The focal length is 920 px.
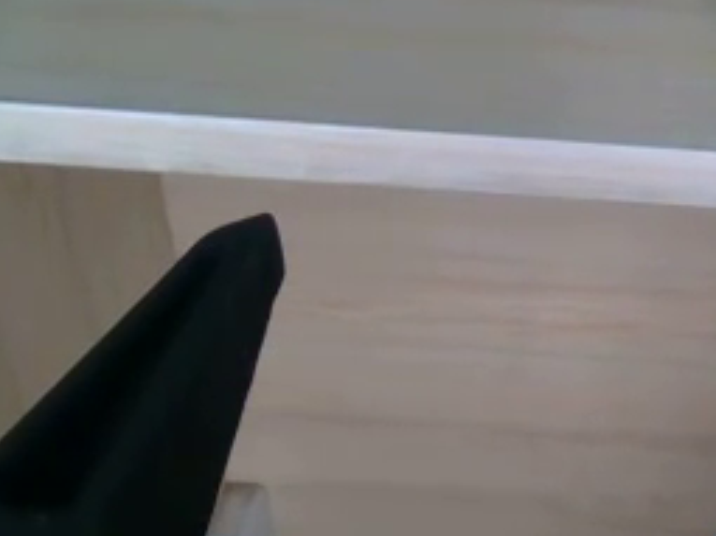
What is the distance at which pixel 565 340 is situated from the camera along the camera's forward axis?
0.871 m

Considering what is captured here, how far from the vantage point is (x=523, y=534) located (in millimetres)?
1056

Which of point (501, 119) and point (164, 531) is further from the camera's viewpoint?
point (501, 119)

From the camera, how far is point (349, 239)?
0.840 metres

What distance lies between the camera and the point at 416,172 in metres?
0.263

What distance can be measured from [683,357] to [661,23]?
0.609 meters

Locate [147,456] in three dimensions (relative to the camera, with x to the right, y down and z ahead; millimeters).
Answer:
(-19, 18, 94)

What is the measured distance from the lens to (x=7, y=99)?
282mm

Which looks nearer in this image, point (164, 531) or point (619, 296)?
point (164, 531)

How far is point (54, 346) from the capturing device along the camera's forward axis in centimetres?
68.4

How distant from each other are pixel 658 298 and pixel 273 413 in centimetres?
42.3

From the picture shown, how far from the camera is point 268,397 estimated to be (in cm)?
98.9

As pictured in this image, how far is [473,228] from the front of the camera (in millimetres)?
811

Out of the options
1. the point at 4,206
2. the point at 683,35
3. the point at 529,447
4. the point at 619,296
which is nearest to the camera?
the point at 683,35

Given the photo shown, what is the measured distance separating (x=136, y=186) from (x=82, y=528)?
28.72 inches

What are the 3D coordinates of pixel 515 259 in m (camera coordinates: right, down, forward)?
(0.142, -0.007, 0.822)

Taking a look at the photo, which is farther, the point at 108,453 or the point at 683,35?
the point at 683,35

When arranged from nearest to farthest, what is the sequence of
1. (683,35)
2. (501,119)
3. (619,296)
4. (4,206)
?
(501,119), (683,35), (4,206), (619,296)

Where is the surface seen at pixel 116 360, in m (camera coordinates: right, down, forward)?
(-0.025, 0.010, 0.104)

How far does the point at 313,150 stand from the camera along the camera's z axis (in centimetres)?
26.6

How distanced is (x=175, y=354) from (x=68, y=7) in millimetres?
263

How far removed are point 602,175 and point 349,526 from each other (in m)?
0.914

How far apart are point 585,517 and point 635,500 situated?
6.5 centimetres
